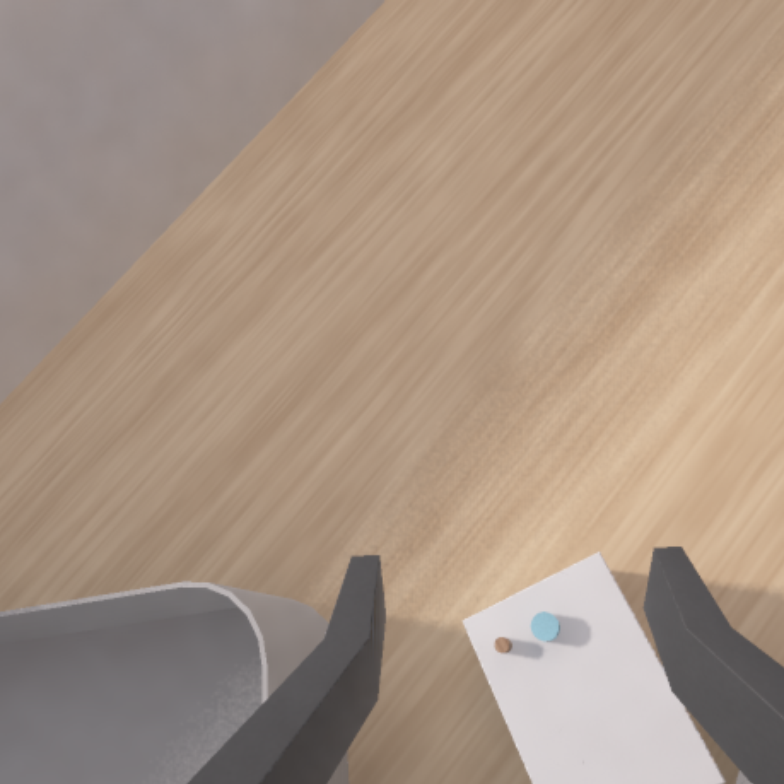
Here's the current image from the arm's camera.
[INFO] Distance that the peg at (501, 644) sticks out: 0.7 centimeters
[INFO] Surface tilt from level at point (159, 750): 0°
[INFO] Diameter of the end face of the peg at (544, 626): 0.9 centimeters
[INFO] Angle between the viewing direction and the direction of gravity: 29°
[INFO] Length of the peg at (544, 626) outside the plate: 0.7 centimeters
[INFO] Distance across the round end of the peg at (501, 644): 0.5 centimeters
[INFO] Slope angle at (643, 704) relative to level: 0°
